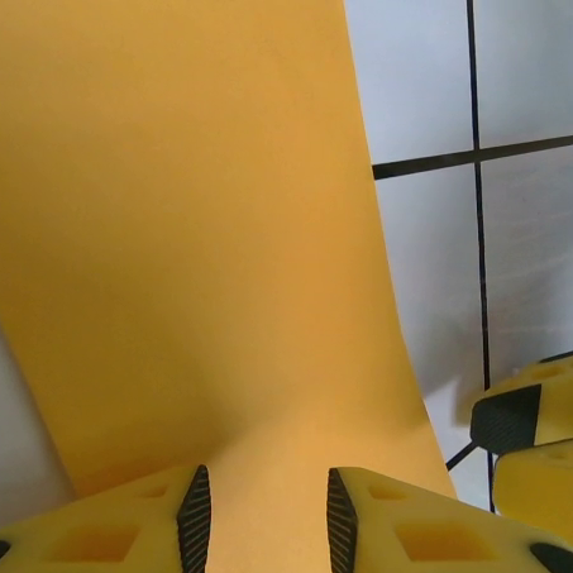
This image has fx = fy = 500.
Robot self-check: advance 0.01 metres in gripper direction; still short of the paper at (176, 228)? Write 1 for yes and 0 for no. 1
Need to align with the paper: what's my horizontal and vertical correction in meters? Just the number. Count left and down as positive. (0.018, -0.043)
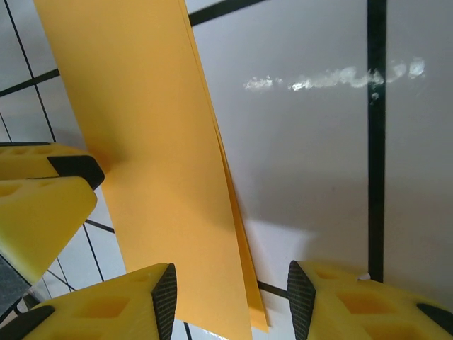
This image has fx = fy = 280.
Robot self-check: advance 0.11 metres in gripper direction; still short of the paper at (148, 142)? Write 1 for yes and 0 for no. 0
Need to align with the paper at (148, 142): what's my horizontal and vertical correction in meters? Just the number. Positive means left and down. (0.037, -0.029)
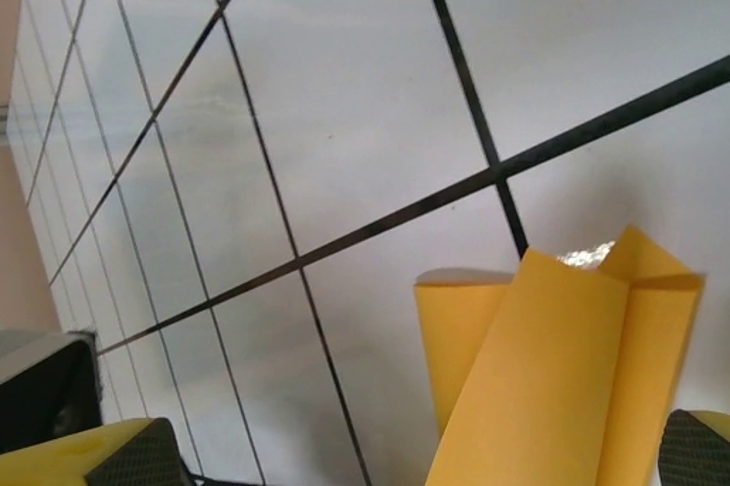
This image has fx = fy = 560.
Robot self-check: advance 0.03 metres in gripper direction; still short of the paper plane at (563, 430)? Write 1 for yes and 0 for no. 0
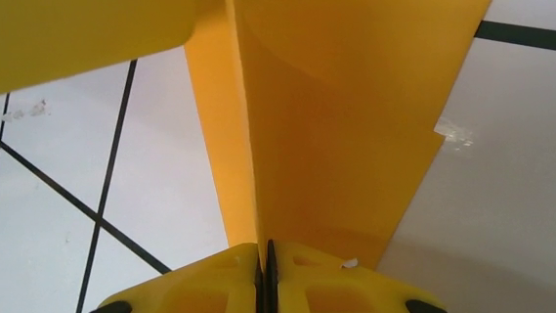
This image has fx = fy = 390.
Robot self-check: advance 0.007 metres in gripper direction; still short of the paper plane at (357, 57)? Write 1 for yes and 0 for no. 1
